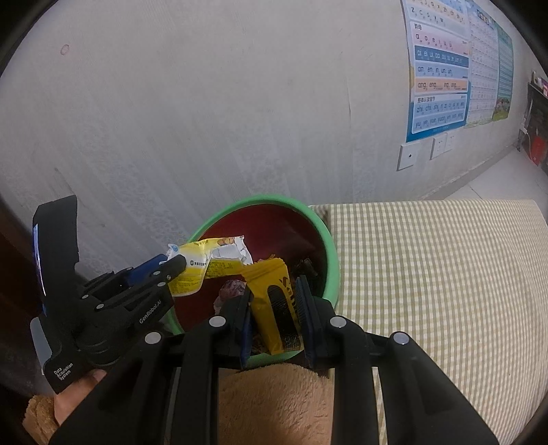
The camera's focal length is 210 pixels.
What's the camera depth reading for point [108, 324], in cm? Tell me briefly.
Answer: Close to 8.7 centimetres.
need distance point [274, 347] to point [319, 345]
Use cm. Tell me briefly.
Answer: 3.7 centimetres or so.
Need depth of point [350, 132] from the camera. Use cm. Tell me briefly.
Answer: 41.4 centimetres.
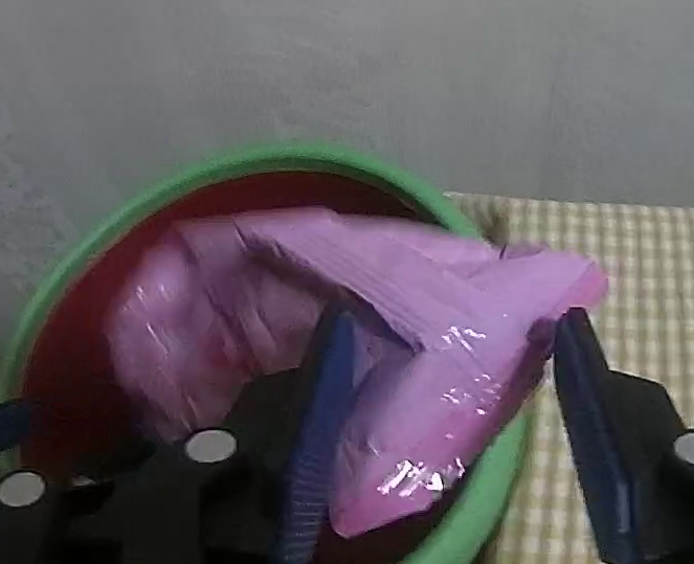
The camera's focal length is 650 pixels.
What's the camera depth reading for point [636, 435], in cm? Tell me briefly.
Answer: Close to 8.2 centimetres.
need distance point [396, 71] to point [643, 449]
Use cm. Tell me briefly.
Answer: 40.3 centimetres or so.
Need depth of point [643, 449] from the camera. Use cm. Tell me briefly.
Answer: 7.9 centimetres.
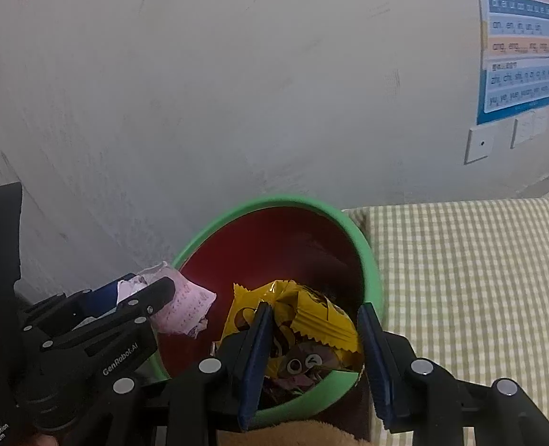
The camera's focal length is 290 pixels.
What's the camera depth reading for point [189, 232], in cm? Tell me briefly.
Answer: Close to 48.6 centimetres.
need distance point [238, 385] to point [546, 229]
Use cm. Tell me briefly.
Answer: 35.6 centimetres or so.
Need depth of point [238, 385] from the camera. Use cm. Tell me briefly.
Answer: 7.1 centimetres.
